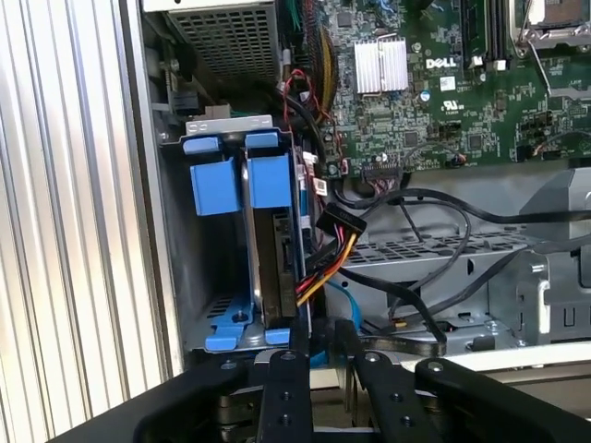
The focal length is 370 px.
**Question:** How far do you reckon the surface at 389,117 is from the blue drive carriers at pixel 233,180?
**Answer:** 7.4 inches

**Question:** Which of the blue drive carriers at pixel 233,180 and the surface at 258,323 is at the greater distance from the camera?
**Answer:** The surface at 258,323

**Question:** which of the dark flat plug at pixel 341,223 and the surface at 510,130 does the camera see from farther away
**Answer:** The surface at 510,130

**Question:** What depth would a depth sensor at the camera report for the surface at 16,146?
**Answer:** 13.2 inches

**Question:** Can you tell how much farther the camera is from the surface at 389,117 than from the surface at 251,31?
**Answer:** 4.7 inches

**Question:** At what distance from the camera does the surface at 211,135 appear?
**Answer:** 7.4 inches

